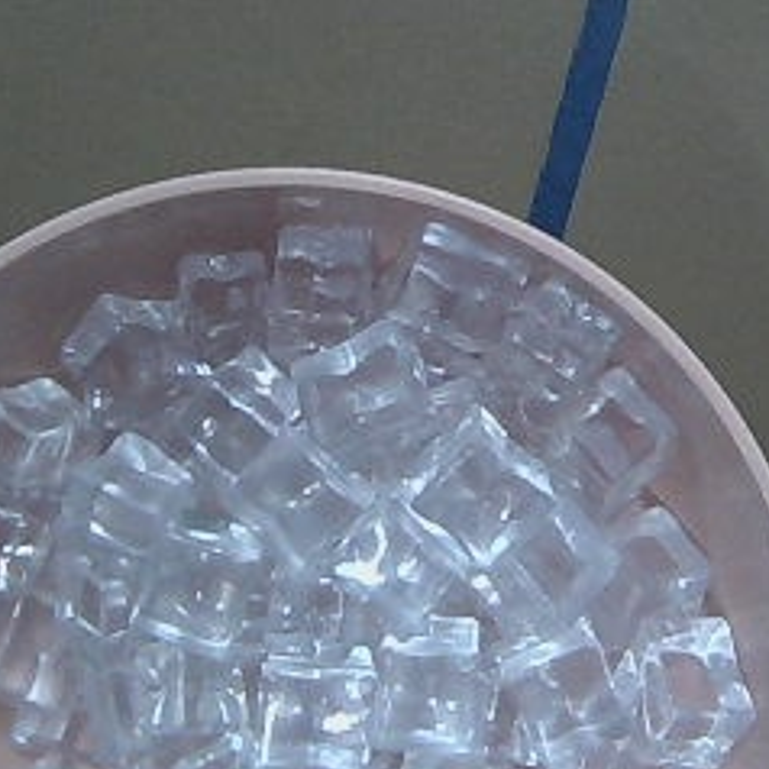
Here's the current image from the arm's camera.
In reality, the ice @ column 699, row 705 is 0.02 m wide.
